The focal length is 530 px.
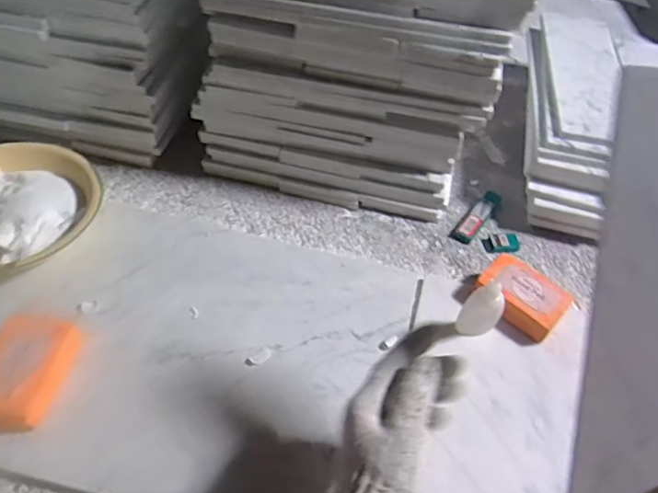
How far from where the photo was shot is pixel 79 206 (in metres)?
0.615

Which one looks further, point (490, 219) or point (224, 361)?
point (490, 219)

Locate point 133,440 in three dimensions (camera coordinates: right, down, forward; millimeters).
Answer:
(-170, 171, 479)

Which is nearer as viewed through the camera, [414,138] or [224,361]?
[224,361]

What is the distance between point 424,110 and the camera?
58.7 centimetres

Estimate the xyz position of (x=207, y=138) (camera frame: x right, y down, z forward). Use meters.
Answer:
(-0.148, -0.132, 0.679)

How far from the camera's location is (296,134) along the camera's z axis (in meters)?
0.642

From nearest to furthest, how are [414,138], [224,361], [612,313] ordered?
[612,313] → [224,361] → [414,138]

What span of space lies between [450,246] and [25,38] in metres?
0.524

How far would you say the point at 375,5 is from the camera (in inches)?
20.26

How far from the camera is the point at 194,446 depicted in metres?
0.472

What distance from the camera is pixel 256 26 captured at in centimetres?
55.4

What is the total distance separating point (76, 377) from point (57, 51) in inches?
13.93

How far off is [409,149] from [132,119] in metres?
0.333

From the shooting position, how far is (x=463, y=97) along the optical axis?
22.10 inches

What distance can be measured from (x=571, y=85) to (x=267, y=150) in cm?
40.2

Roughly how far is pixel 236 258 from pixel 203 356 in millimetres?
127

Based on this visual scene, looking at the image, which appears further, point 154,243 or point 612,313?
point 154,243

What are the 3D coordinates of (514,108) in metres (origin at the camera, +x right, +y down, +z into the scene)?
(0.295, -0.217, 0.832)

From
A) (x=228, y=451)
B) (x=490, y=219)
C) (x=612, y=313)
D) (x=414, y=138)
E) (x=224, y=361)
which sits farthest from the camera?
(x=490, y=219)

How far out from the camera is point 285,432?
0.474 m

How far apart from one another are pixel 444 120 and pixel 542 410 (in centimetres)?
32.2

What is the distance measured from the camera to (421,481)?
1.475 feet
